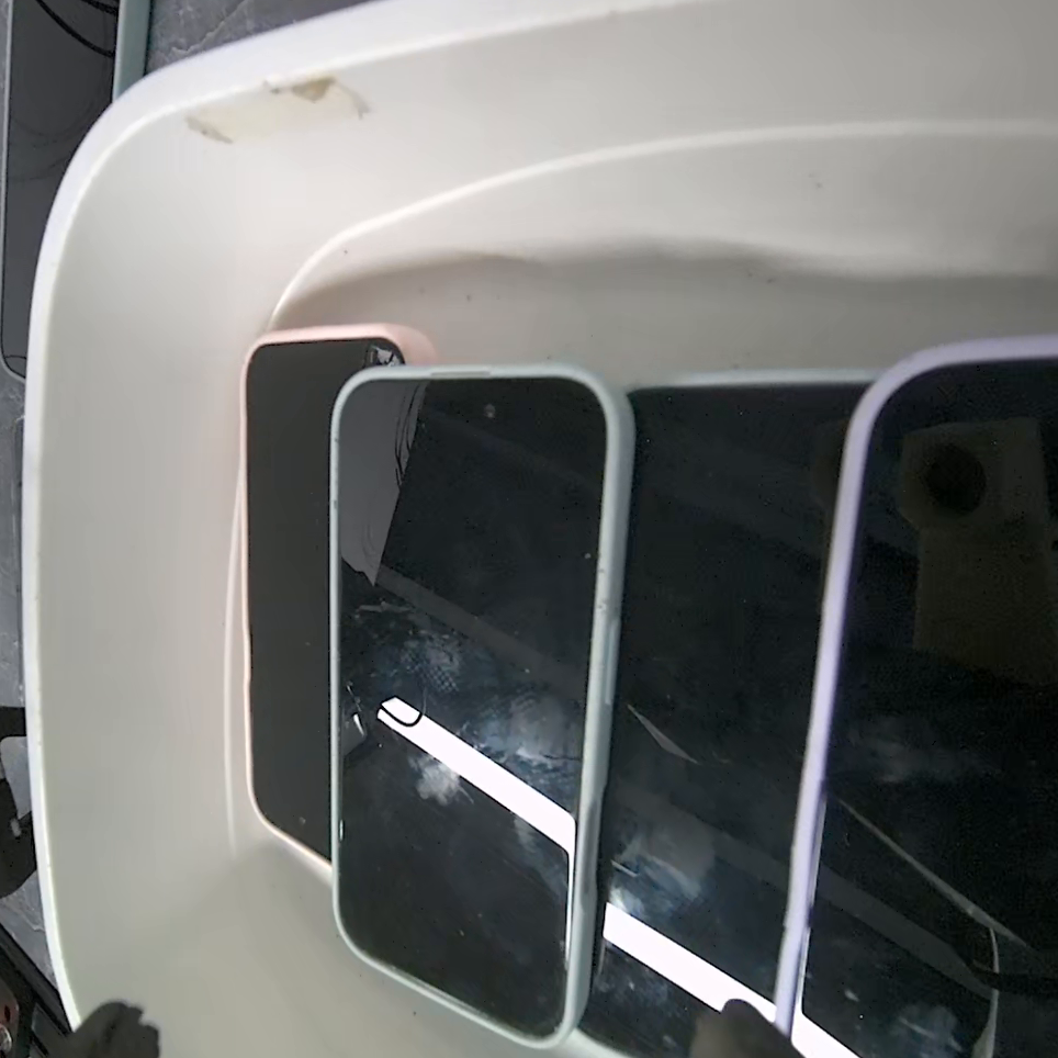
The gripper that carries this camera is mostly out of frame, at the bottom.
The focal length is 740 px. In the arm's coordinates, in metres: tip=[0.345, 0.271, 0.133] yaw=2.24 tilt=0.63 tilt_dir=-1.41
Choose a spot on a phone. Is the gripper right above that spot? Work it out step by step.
Phone: at (480, 462)
Going straight down, the gripper lands at: (624, 813)
Gap right in the image ≈ -0.035 m
Gap up in the image ≈ 0.070 m
Image right, in the arm's axes = (cos(yaw), sin(yaw)) = (cos(2.24), sin(2.24)) = (-0.620, 0.784)
Image up, in the arm's axes = (-sin(yaw), cos(yaw)) = (-0.784, -0.620)
Move = gap right × image right + gap up × image up = -0.035 × (-0.620, 0.784) + 0.070 × (-0.784, -0.620) = (-0.033, -0.071) m
Goal = tip + move = (0.345, 0.271) + (-0.033, -0.071) = (0.312, 0.200) m
Distance to move = √((-0.033)² + (-0.071)²) = 0.078 m
Lined up (within 0.02 m)? 0.078 ≥ 0.02, so no
